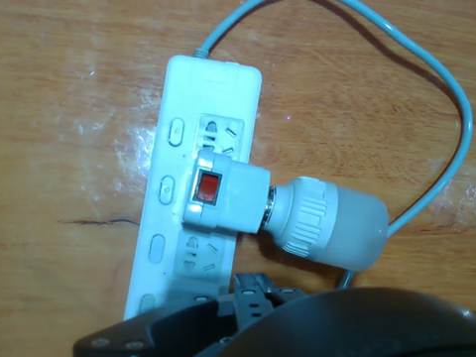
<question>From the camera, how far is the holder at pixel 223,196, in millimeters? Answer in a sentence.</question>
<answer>The camera sees the holder at pixel 223,196 at a depth of 255 millimeters.</answer>
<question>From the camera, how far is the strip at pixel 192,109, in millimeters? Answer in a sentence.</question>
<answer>The camera sees the strip at pixel 192,109 at a depth of 322 millimeters.</answer>
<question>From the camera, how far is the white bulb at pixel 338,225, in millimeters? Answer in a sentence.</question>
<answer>The camera sees the white bulb at pixel 338,225 at a depth of 254 millimeters.</answer>
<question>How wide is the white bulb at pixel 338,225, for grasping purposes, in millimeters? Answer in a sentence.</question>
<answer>To fit around the white bulb at pixel 338,225, the fingers should spread 45 millimeters.</answer>
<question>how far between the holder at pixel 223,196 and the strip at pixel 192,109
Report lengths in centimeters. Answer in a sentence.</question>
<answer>The vector from the holder at pixel 223,196 to the strip at pixel 192,109 has a length of 9.1 centimeters.</answer>
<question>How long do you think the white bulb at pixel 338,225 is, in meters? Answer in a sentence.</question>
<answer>The physical length of the white bulb at pixel 338,225 comes to roughly 0.069 meters.</answer>
